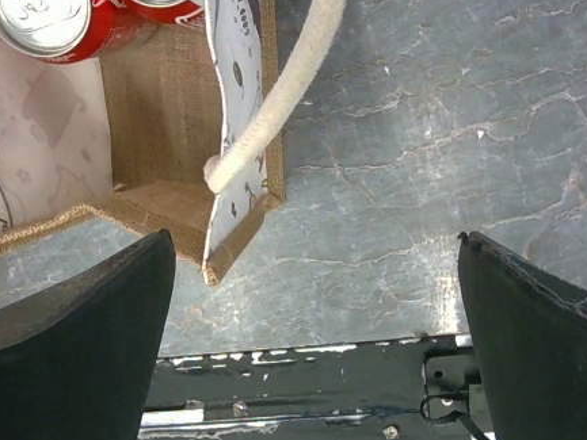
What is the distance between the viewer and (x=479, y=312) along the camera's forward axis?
13.2 centimetres

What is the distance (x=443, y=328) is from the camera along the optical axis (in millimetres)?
404

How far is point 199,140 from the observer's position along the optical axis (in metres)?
0.39

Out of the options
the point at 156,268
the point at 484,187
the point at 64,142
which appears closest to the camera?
the point at 156,268

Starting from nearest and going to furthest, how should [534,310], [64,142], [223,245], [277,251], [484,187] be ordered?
[534,310] → [223,245] → [64,142] → [484,187] → [277,251]

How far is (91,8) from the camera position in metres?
0.26

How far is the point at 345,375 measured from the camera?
0.42 metres

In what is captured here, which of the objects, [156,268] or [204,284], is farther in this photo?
[204,284]

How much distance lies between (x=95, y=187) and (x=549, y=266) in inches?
12.92

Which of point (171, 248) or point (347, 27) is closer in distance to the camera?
point (171, 248)

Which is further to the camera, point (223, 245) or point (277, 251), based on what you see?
point (277, 251)

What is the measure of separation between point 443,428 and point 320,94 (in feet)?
0.90

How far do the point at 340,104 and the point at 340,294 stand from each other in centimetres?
14.4

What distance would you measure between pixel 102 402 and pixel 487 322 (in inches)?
3.40

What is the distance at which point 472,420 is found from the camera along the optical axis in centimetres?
40.8

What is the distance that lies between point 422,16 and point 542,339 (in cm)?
30.1

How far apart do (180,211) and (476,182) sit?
21.1 centimetres

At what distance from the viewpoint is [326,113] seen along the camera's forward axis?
14.66 inches

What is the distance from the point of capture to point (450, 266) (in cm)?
39.1

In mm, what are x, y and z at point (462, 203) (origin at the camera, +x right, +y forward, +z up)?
(123, 377, 12)

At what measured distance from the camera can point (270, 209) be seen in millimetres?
386

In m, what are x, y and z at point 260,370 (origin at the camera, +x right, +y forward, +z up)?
(-0.026, 0.433, -0.120)

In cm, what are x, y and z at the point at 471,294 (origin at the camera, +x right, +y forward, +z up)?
(4.7, 13.8, -2.0)
